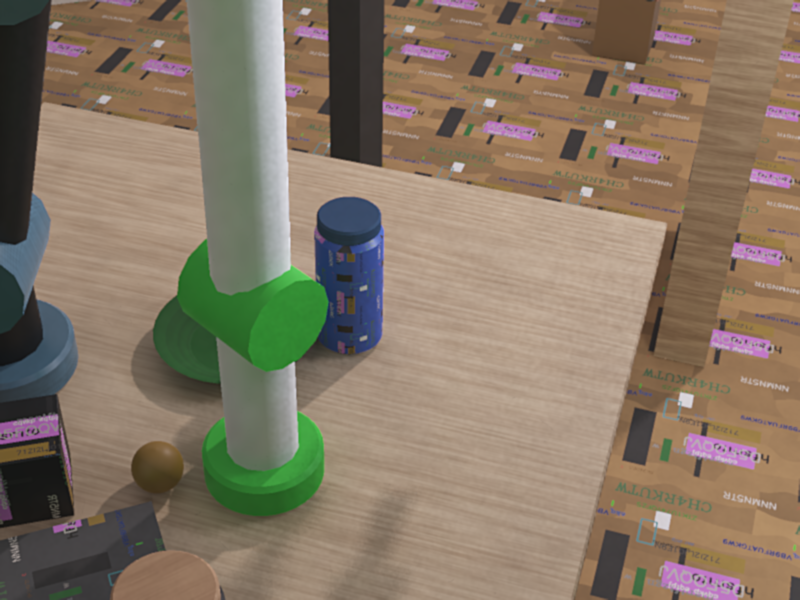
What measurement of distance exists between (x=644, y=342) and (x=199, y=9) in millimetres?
1758

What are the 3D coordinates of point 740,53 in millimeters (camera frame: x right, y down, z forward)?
(527, -382, 1931)

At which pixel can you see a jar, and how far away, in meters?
[350, 273], 1.094 meters

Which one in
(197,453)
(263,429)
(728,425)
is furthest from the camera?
(728,425)

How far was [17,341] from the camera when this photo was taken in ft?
3.552

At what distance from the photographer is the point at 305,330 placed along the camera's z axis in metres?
0.921

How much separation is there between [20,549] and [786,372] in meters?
1.707

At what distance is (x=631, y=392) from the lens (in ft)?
7.491

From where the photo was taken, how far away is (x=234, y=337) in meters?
0.890

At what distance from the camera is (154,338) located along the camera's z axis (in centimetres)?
114.2

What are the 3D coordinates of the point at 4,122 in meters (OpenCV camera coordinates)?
(-0.296, -0.133, 0.935)

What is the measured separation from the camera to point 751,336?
240.9cm

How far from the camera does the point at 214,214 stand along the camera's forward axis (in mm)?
851

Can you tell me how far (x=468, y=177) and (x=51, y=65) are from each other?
1133 millimetres

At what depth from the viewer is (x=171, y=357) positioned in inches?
44.46

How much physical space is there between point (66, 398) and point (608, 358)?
496 mm

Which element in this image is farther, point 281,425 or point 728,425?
point 728,425

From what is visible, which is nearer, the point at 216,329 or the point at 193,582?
the point at 193,582
